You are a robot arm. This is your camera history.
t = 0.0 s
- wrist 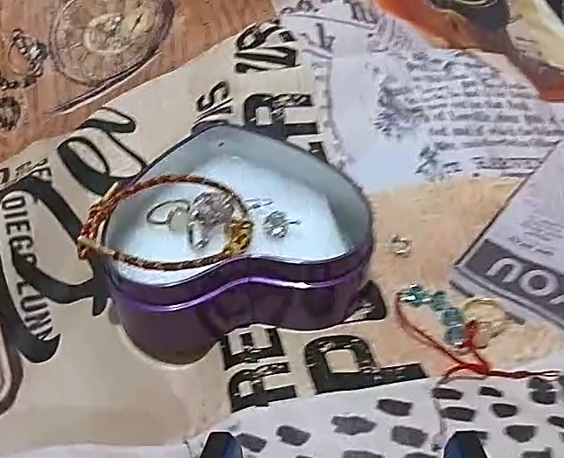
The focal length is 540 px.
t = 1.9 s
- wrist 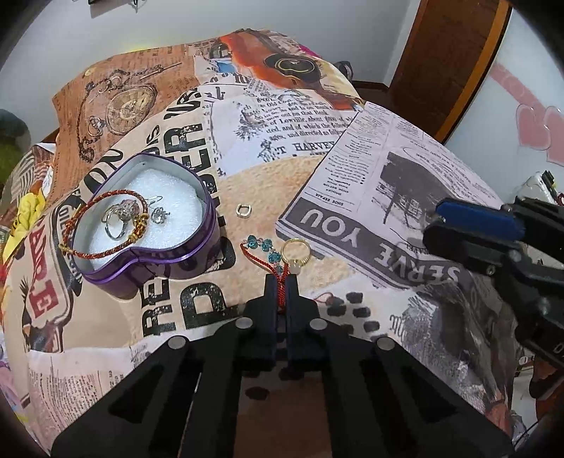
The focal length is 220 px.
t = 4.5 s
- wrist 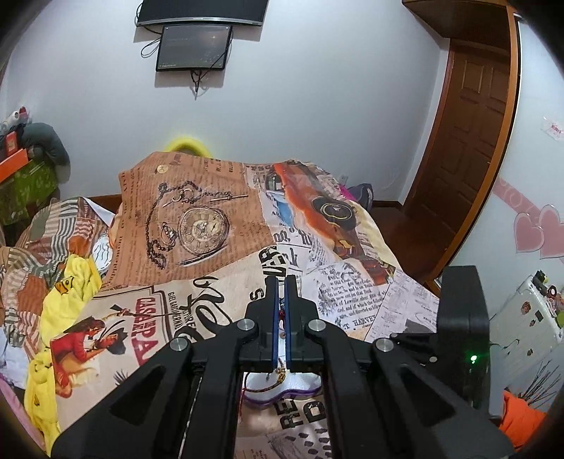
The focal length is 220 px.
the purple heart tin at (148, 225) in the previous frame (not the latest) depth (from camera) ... 4.4 inches
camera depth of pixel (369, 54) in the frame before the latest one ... 51.6 inches
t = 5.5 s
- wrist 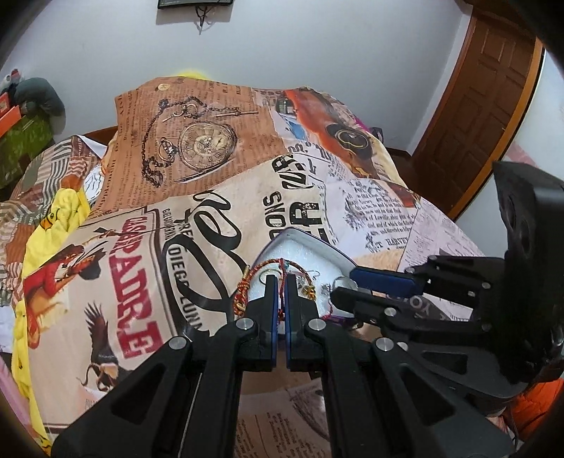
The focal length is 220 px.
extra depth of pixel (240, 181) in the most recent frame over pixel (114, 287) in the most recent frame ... 5.4 inches
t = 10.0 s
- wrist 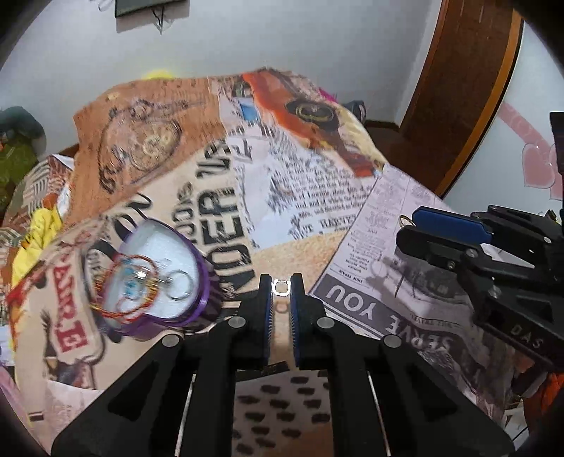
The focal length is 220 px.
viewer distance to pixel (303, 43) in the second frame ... 43.5 inches
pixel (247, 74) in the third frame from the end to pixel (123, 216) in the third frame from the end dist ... 42.4 inches
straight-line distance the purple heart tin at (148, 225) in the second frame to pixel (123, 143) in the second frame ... 7.2 inches
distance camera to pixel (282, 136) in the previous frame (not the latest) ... 16.8 inches
